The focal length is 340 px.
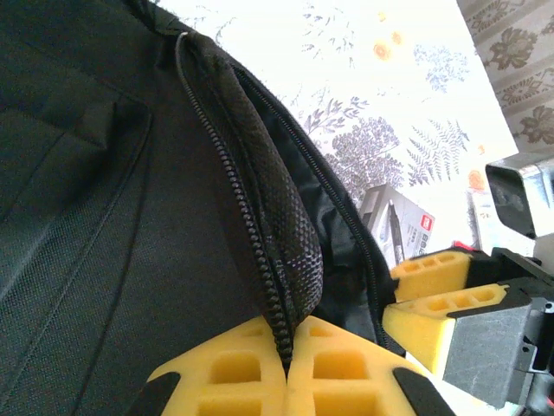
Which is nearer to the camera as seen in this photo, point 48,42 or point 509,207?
point 509,207

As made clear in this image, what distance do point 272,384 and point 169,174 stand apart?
0.198 metres

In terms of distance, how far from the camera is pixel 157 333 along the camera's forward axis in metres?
0.216

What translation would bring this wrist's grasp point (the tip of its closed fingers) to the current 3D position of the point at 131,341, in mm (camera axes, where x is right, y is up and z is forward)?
(-95, -49, 115)

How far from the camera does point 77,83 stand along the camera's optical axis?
223 mm

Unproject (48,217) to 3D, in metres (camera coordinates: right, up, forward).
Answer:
(-0.137, -0.005, 0.197)

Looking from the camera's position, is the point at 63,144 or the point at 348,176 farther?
the point at 348,176

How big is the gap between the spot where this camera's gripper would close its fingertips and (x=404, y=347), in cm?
11.8

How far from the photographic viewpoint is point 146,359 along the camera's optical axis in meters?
0.210

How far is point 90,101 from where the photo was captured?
0.225 metres

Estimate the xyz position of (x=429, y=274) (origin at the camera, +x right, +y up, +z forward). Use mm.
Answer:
(95, -42, 213)

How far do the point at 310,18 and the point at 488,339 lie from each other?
399 millimetres

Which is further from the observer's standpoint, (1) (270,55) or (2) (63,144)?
(1) (270,55)

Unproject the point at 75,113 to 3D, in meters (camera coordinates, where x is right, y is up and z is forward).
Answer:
(-0.134, 0.063, 0.219)

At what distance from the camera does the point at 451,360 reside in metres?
0.167

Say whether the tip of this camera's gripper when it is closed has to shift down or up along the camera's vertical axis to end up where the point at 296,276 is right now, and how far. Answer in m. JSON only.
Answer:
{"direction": "up", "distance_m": 0.017}

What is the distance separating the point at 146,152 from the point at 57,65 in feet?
0.257

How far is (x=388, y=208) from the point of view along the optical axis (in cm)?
37.7

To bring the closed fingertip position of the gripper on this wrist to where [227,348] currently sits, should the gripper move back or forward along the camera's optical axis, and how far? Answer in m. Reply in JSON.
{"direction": "back", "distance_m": 0.021}

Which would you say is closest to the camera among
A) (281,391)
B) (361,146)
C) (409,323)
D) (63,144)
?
(281,391)

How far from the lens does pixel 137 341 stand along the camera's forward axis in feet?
0.689

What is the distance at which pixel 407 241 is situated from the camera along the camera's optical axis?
382 mm

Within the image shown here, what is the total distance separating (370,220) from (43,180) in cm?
29.9

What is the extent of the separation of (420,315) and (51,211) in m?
0.216

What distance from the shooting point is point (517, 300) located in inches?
6.42

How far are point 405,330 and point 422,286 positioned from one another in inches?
1.73

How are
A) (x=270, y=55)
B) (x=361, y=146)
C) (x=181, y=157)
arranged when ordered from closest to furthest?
(x=181, y=157), (x=270, y=55), (x=361, y=146)
